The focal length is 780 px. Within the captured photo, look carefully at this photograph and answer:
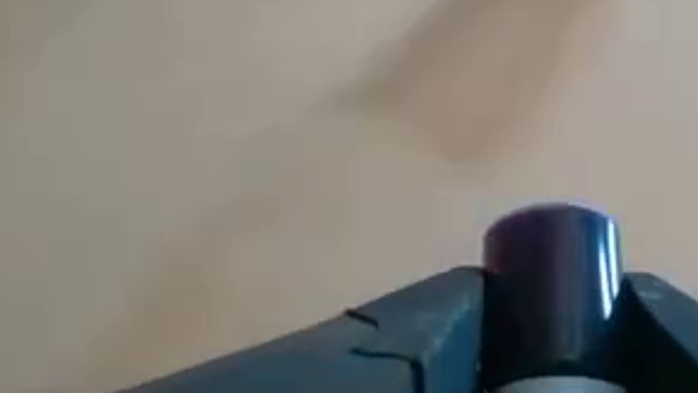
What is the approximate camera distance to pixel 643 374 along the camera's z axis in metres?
0.087

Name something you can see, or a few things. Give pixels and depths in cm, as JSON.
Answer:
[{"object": "dark cap", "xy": [549, 283], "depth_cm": 8.9}]

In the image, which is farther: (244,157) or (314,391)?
(244,157)

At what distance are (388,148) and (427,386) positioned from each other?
7.7 cm

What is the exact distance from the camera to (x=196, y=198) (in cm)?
13.8

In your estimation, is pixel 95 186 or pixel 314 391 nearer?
pixel 314 391

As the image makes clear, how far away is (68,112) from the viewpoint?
0.474ft

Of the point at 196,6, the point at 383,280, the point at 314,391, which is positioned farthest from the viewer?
the point at 196,6

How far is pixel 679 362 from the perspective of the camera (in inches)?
2.98

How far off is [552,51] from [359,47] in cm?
3.9

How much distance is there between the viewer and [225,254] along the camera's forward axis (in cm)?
13.3

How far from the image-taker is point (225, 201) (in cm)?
13.8

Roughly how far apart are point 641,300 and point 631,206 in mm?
53

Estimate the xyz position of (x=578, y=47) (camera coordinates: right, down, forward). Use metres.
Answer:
(0.048, -0.031, 0.155)

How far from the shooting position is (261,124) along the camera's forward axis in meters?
0.145

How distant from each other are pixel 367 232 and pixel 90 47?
0.203ft

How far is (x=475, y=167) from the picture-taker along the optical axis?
14.2 cm

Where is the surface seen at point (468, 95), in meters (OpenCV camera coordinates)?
(0.023, -0.020, 0.149)
